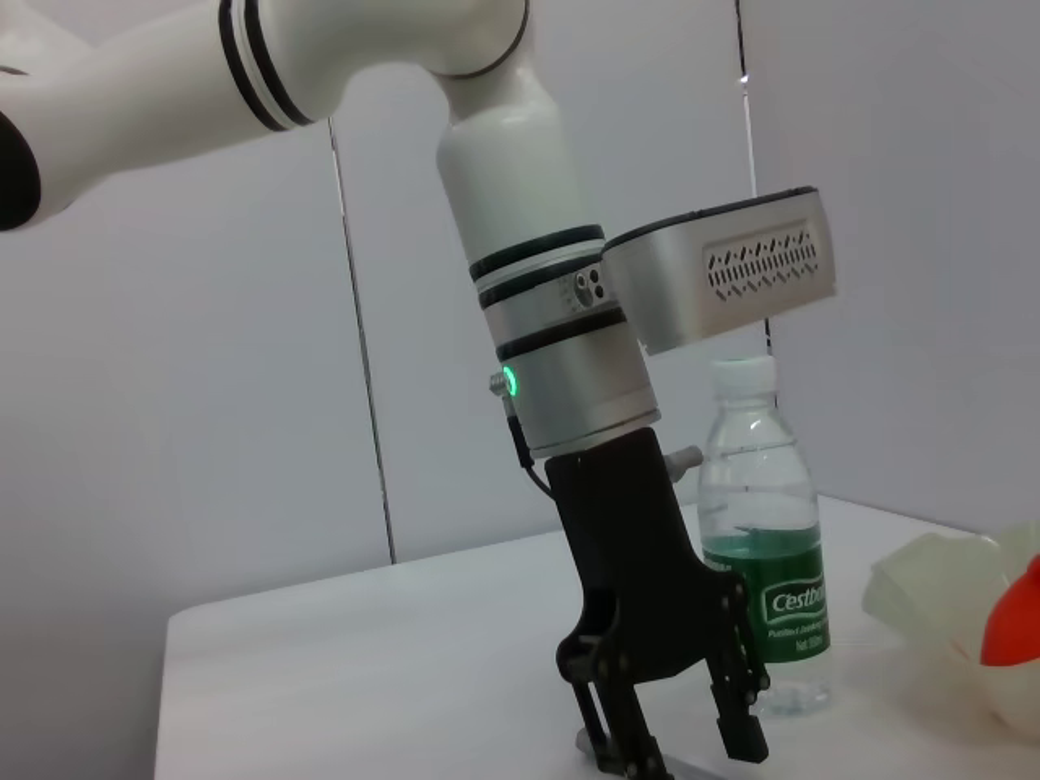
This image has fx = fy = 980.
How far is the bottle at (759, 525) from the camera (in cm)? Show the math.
Real size ≈ 17.5 cm
Endpoints: (743, 360), (778, 715)
Size in the image = √((778 − 743)² + (715 − 360)²) = 357 px
Distance from the camera = focal length × real size / size in the image = 980 × 17.5 / 357 = 48.0 cm
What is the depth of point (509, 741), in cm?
49.6
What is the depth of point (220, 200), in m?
0.825
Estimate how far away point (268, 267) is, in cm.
84.1
